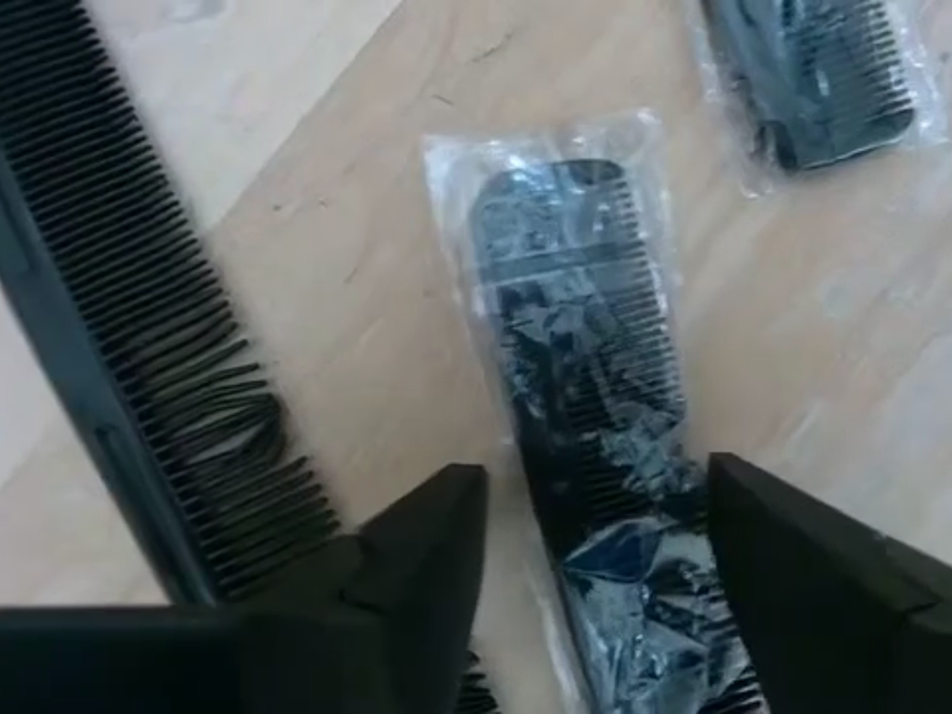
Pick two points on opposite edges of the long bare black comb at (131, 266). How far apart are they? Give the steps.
Physical size ≈ 2.9 cm
Edges: (20, 323), (197, 234)
Size in pixels = √((197 − 20)² + (323 − 234)²) = 198 px
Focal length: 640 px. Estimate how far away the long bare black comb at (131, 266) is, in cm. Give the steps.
Distance = focal length × physical size ÷ size in pixels = 640 × 2.9 ÷ 198 = 9.4 cm
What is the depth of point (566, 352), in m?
0.09
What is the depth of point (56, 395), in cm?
9.5
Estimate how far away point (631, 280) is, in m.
0.10
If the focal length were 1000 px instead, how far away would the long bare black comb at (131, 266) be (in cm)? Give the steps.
Distance = focal length × physical size ÷ size in pixels = 1000 × 2.9 ÷ 198 = 14.6 cm
